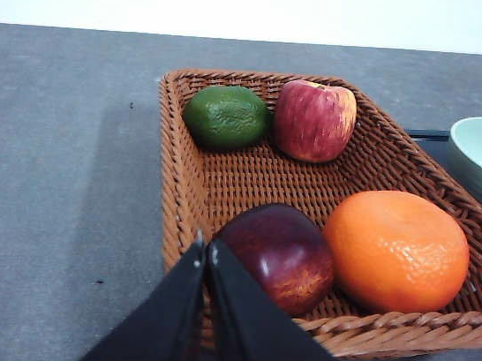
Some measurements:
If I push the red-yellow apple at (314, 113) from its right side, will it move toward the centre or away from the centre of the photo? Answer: Toward the centre.
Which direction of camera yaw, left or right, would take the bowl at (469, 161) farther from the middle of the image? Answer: Left.
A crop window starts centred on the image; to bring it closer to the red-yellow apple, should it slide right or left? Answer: Right.
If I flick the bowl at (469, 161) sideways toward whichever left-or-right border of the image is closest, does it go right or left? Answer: Right.
